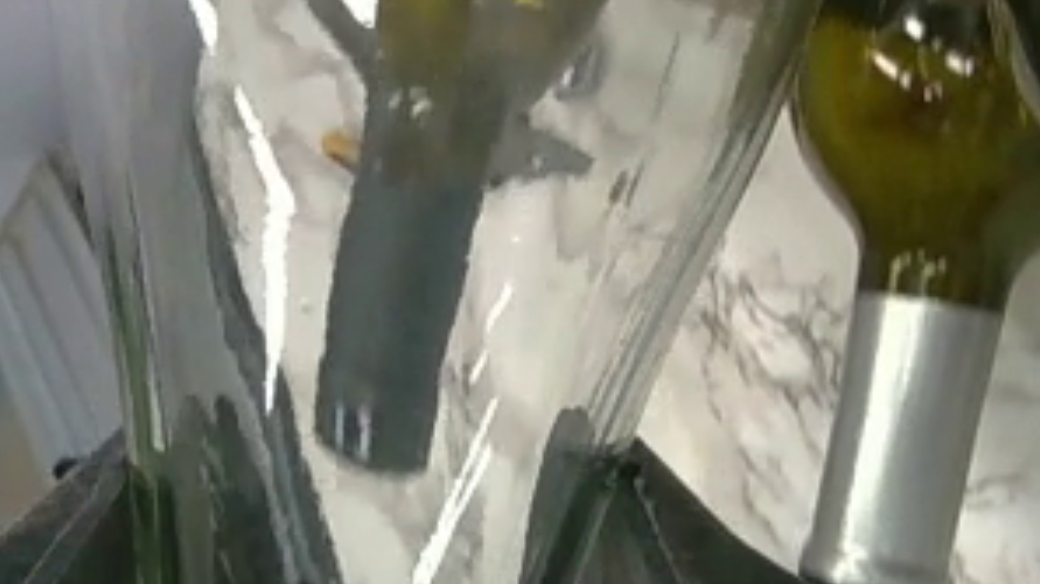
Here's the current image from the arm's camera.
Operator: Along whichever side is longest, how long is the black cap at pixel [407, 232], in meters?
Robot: 0.023 m or so.
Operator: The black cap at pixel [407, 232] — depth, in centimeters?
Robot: Somewhere near 10.2 cm.
